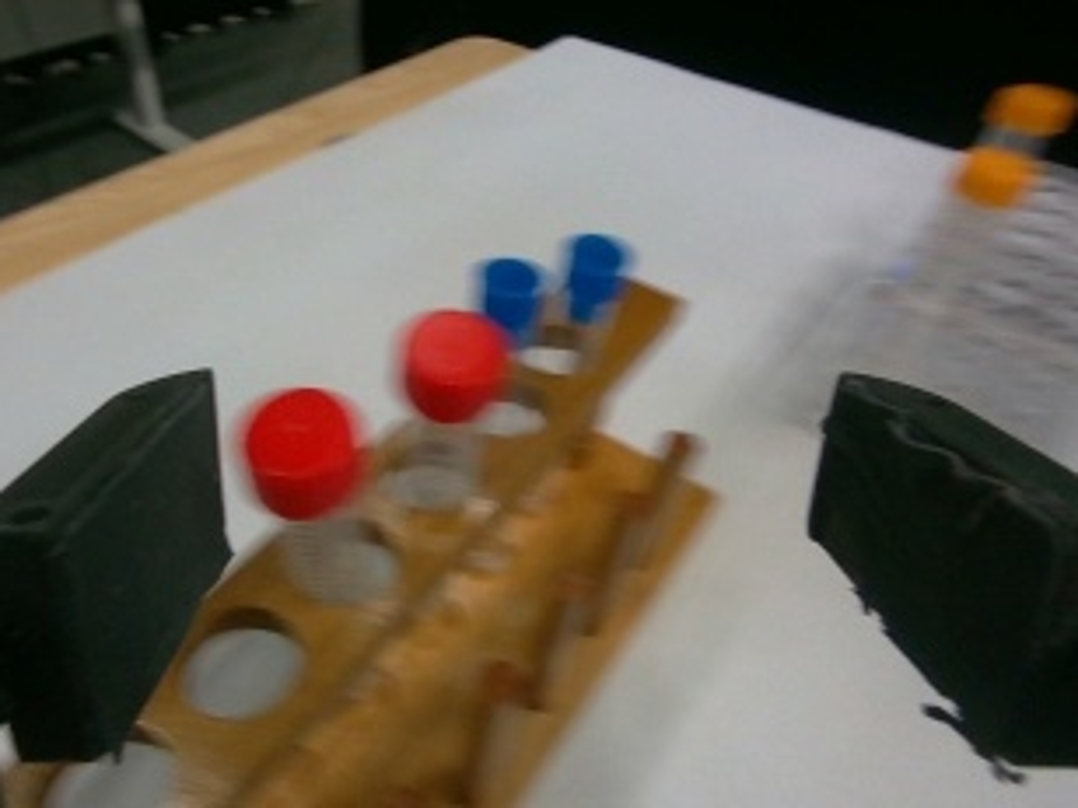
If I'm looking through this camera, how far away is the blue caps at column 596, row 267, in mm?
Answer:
184 millimetres
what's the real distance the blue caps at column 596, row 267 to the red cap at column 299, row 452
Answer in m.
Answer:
0.094 metres
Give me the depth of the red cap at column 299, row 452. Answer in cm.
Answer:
12.4 centimetres
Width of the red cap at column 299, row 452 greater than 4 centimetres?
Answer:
No
